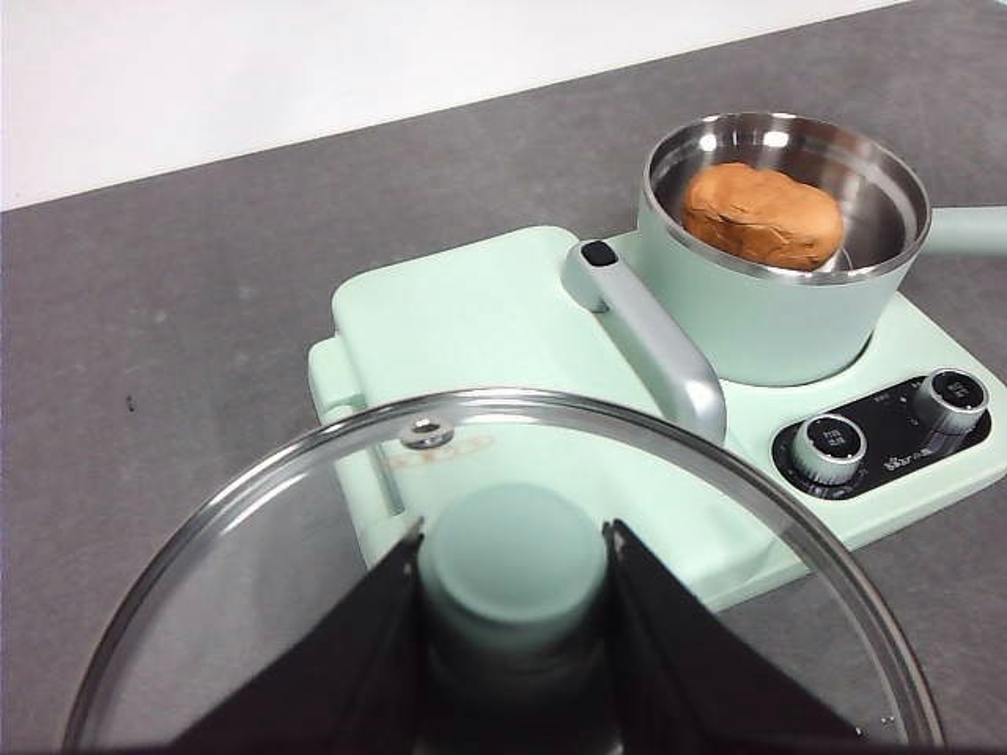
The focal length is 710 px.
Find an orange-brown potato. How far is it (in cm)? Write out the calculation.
Pixel: (762, 217)
Edges: (684, 190), (843, 242)
Size in the image = sqrt((843 - 684)^2 + (242 - 190)^2) = 167 px
Real size: about 9.5 cm
Distance = focal length * real size / size in the image = 710 * 9.5 / 167 = 40.4 cm
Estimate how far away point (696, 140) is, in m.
0.454
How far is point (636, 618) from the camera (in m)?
0.088
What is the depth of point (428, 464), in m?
0.184
